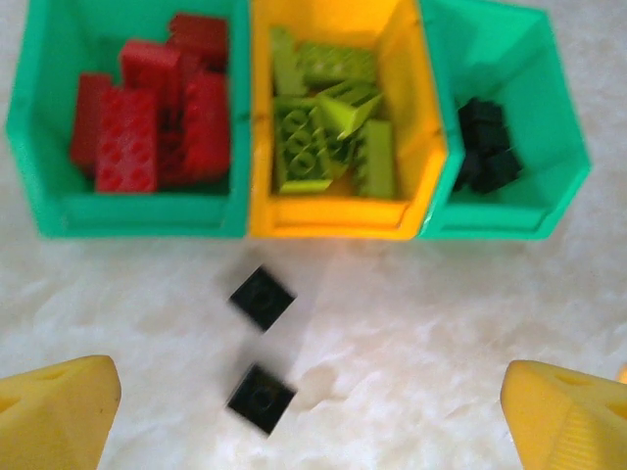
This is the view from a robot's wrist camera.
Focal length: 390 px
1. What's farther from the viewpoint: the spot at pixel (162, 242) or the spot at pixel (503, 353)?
the spot at pixel (503, 353)
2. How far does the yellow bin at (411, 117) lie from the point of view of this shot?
0.268 m
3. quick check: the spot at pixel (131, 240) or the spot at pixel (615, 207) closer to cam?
the spot at pixel (131, 240)
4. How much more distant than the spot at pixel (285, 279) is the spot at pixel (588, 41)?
0.160 m
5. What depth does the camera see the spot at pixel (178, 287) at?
0.261 m
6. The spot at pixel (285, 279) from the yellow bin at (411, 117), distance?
0.145 m
